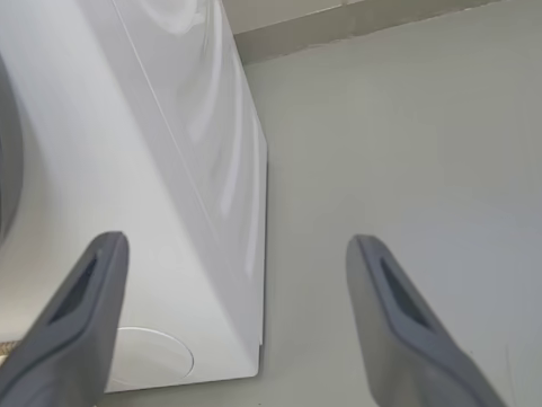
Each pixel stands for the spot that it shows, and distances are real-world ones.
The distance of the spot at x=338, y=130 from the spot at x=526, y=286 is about 34.4 cm.
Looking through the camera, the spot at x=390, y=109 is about 80.4 cm away.
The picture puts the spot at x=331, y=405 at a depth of 50.4 cm.
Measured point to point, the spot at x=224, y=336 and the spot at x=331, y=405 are 11.2 cm apart.
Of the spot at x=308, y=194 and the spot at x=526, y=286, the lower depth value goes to the spot at x=526, y=286.
